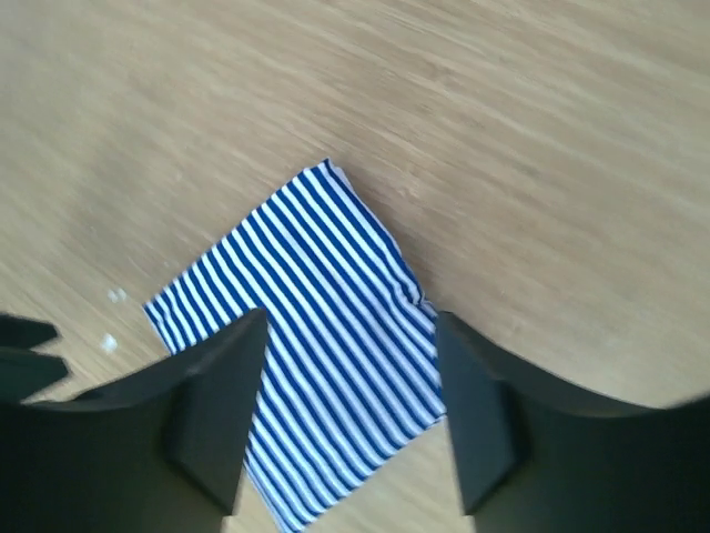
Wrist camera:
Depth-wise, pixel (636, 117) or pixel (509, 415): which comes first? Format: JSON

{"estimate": "pixel (509, 415)"}

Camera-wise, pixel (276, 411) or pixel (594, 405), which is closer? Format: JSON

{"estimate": "pixel (594, 405)"}

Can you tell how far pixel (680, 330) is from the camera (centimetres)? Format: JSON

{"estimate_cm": 25.4}

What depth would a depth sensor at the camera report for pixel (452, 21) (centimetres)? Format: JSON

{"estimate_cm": 29.0}

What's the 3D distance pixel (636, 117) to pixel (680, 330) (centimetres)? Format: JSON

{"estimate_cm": 13.0}

